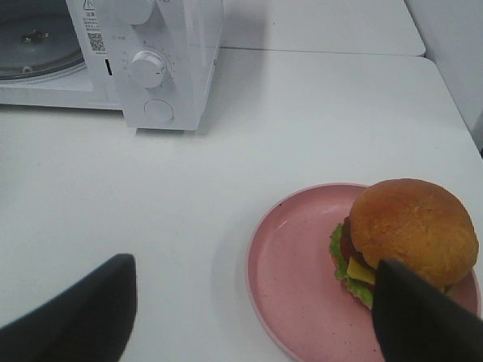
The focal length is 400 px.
How far ahead of your fingertips is the burger, counting only the way the gripper faces?

Approx. 17.1 cm.

gripper pushed 10 cm where it points... still short of the pink plate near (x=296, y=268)?

Yes.

Camera view: the burger left or right of the gripper?

It's right for the burger.

Left or right of the gripper: the pink plate?

The pink plate? right.

